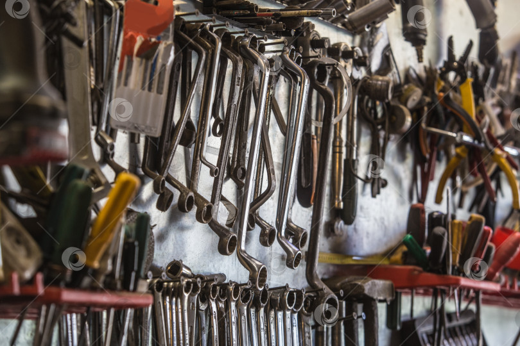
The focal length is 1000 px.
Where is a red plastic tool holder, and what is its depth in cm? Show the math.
Location: (416, 277)
Opposite edges: (342, 268), (499, 288)
Apparent span = sqrt((499 - 342)^2 + (288 - 268)^2) = 158 px
Physical span ≈ 22.2 cm
Distance = focal length * physical span / apparent span = 1000 * 22.2 / 158 = 140.5 cm
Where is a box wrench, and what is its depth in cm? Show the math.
Location: (323, 184)
Opposite edges: (321, 316), (327, 59)
Apparent span = sqrt((327 - 321)^2 + (316 - 59)^2) = 257 px
Physical span ≈ 33.1 cm
Distance = focal length * physical span / apparent span = 1000 * 33.1 / 257 = 128.8 cm
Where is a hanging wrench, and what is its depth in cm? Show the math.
Location: (252, 160)
Opposite edges: (254, 37), (254, 289)
Apparent span = 289 - 37 = 252 px
Physical span ≈ 29.3 cm
Distance = focal length * physical span / apparent span = 1000 * 29.3 / 252 = 116.3 cm
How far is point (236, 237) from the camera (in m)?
1.160
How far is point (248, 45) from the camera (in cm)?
118.0
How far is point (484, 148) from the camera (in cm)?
164.5
